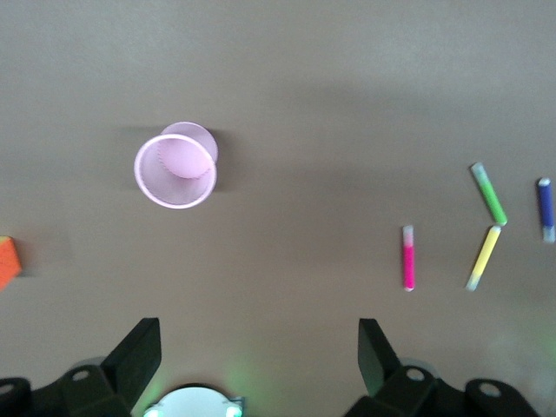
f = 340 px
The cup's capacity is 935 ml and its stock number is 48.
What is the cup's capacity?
935 ml

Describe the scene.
A plain grey-beige surface holds a pale pink-purple cup on the left and green, yellow, blue and pink markers on the right. Part of an orange block shows at the left edge. Two black gripper fingers and a white rounded object with a greenish glow are at the bottom.

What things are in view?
A pale pink-purple cup, four markers, part of an orange block, a white rounded object and two black gripper fingers are in view.

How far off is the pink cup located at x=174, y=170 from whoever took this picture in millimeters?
Roughly 475 millimetres from the viewpoint.

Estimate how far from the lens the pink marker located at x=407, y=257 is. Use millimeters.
Somewhere near 586 millimetres.

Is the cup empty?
Yes, the cup looks empty.

